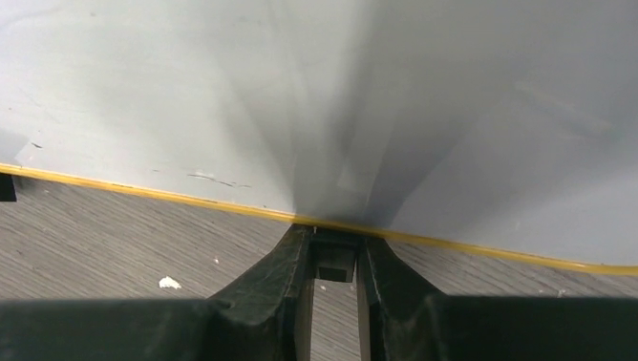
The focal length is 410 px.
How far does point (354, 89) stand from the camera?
0.137 meters

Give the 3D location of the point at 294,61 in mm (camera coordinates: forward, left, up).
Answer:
(139, 8, 40)

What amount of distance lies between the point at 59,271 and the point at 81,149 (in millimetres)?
68

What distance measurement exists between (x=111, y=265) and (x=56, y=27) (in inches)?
3.82

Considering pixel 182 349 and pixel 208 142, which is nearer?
pixel 182 349

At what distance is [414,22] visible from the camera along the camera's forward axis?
0.127 meters

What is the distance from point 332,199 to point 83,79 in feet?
0.329

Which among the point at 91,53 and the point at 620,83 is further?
the point at 91,53

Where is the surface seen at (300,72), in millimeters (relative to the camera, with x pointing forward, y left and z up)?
(140, 6, 37)

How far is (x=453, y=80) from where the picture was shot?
0.129 meters

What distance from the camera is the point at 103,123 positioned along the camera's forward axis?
157mm

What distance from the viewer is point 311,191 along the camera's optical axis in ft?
0.489

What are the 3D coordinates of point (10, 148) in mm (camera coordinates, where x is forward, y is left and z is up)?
(162, 116, 12)

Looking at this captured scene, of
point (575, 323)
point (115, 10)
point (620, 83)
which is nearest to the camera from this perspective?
point (575, 323)

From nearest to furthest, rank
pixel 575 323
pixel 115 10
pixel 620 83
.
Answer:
pixel 575 323
pixel 620 83
pixel 115 10

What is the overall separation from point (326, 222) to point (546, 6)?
98 mm

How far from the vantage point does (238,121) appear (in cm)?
14.9

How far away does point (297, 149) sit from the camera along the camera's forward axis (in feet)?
0.483

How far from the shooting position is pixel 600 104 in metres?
0.120

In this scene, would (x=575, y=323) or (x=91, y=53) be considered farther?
(x=91, y=53)

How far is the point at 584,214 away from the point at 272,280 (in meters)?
0.105

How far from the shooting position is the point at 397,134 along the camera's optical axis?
0.138 m

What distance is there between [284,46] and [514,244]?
4.06 inches
